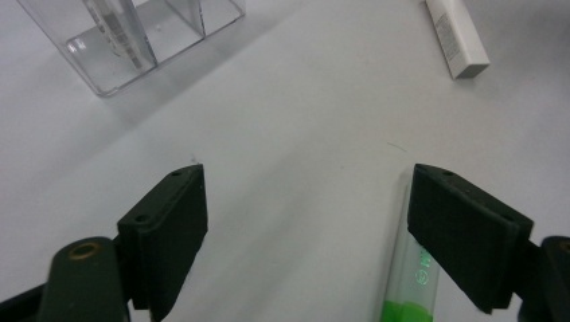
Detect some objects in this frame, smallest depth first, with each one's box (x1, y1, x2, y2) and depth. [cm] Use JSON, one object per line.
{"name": "green transparent tube", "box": [380, 189, 440, 322], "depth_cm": 15.6}
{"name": "clear acrylic holder", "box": [19, 0, 245, 97], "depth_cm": 18.1}
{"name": "small white box", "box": [426, 0, 489, 79], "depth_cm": 21.6}

